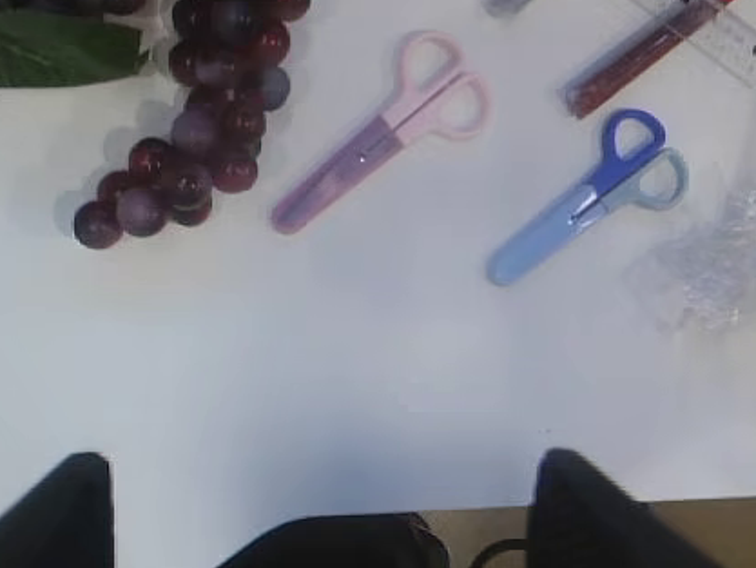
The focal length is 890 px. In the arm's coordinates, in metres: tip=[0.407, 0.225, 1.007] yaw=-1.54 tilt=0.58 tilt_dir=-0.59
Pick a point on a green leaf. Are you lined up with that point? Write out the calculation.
Green leaf: pixel (9, 48)
Spot straight below the gripper: (96, 410)
Gap right in the image: about -0.036 m
Gap up in the image: about 0.126 m
Image right, in the arm's axes = (cos(yaw), sin(yaw)) = (cos(-1.54), sin(-1.54)) = (0.031, -1.000)
Image up, in the arm's axes = (-sin(yaw), cos(yaw)) = (1.000, 0.031)
Move = gap right * image right + gap up * image up = -0.036 * (0.031, -1.000) + 0.126 * (1.000, 0.031) = (0.125, 0.040) m
New position = tip + move = (0.407, 0.225) + (0.125, 0.040) = (0.532, 0.265) m
Length of the move = sqrt(0.125^2 + 0.040^2) = 0.131 m
Lined up (within 0.02 m)? 0.131 >= 0.02, so no
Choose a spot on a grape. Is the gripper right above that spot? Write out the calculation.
Grape: pixel (95, 225)
Spot straight below the gripper: (96, 410)
Gap right in the image: about -0.005 m
Gap up in the image: about 0.067 m
Image right, in the arm's axes = (cos(yaw), sin(yaw)) = (cos(-1.54), sin(-1.54)) = (0.031, -1.000)
Image up, in the arm's axes = (-sin(yaw), cos(yaw)) = (1.000, 0.031)
Move = gap right * image right + gap up * image up = -0.005 * (0.031, -1.000) + 0.067 * (1.000, 0.031) = (0.067, 0.007) m
New position = tip + move = (0.407, 0.225) + (0.067, 0.007) = (0.474, 0.232) m
Length of the move = sqrt(0.067^2 + 0.007^2) = 0.067 m
Lined up (within 0.02 m)? 0.067 >= 0.02, so no
